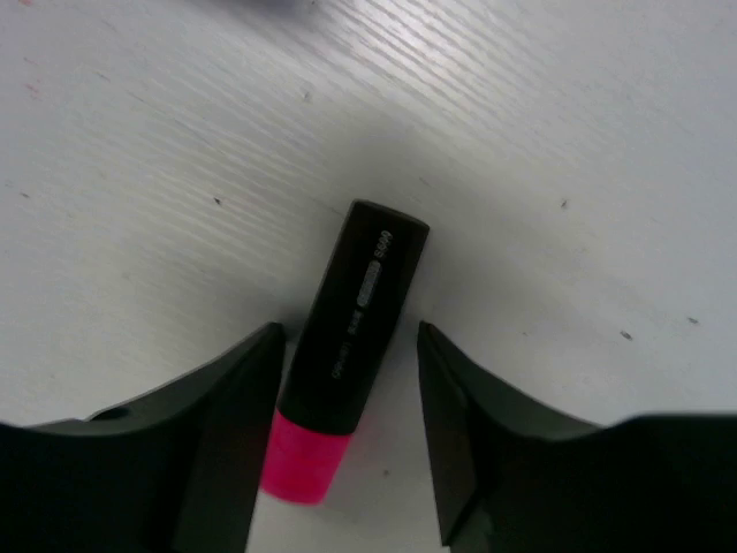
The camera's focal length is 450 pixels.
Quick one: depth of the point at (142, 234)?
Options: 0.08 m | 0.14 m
0.14 m
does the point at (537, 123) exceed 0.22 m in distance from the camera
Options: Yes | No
No
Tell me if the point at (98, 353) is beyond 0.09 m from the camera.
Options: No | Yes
Yes
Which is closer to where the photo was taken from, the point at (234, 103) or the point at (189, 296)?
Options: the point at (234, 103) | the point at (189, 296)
the point at (234, 103)
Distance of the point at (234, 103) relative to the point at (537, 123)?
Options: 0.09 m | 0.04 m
0.09 m
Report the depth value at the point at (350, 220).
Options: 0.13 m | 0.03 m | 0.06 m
0.13 m
